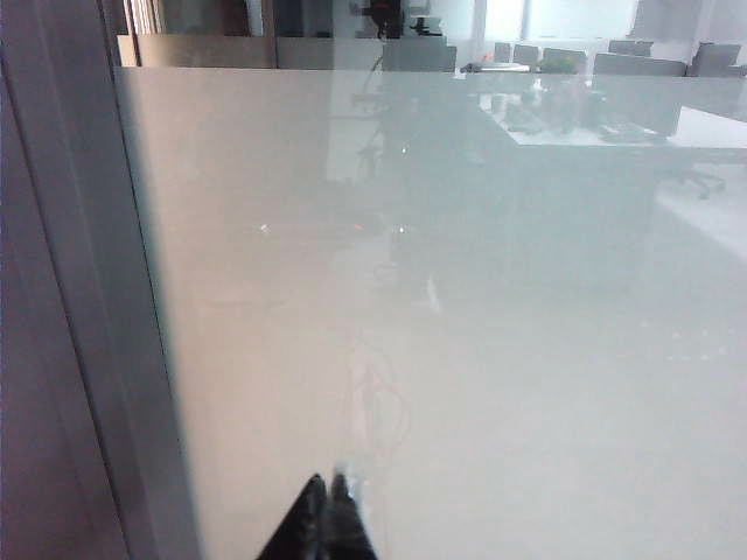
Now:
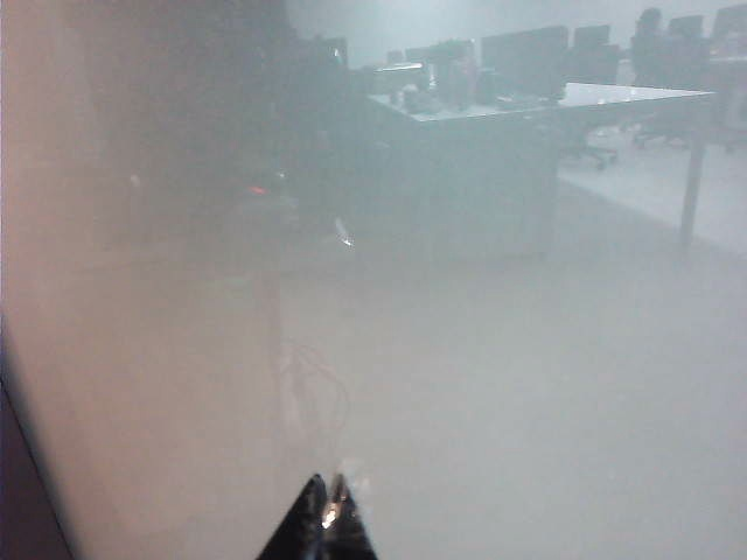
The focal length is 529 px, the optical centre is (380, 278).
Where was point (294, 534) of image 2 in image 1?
on the gripper
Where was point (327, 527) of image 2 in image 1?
on the gripper
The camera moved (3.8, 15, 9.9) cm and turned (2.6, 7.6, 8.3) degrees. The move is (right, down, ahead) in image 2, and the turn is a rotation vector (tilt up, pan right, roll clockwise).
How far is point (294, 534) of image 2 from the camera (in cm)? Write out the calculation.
Match in image 1: it moves with the camera, so can't triangulate
Depth ≈ 8.0 cm
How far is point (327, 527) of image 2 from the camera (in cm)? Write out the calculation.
Match in image 1: it moves with the camera, so can't triangulate
Depth ≈ 8.2 cm
